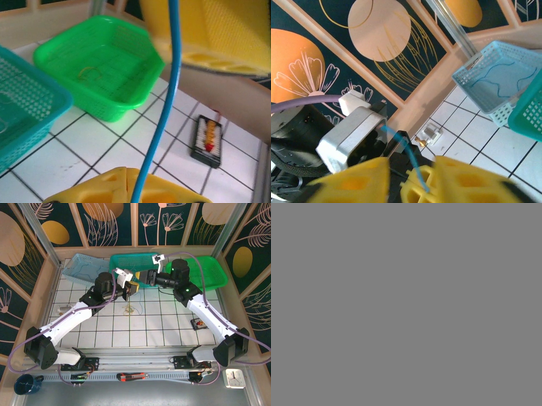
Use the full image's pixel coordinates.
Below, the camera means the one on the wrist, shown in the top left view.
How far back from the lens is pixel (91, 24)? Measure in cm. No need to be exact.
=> 63
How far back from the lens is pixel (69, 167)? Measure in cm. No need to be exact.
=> 39
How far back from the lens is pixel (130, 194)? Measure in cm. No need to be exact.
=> 7
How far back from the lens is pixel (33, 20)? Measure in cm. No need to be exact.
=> 58
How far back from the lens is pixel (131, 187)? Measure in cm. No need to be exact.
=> 7
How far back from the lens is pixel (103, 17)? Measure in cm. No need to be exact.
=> 67
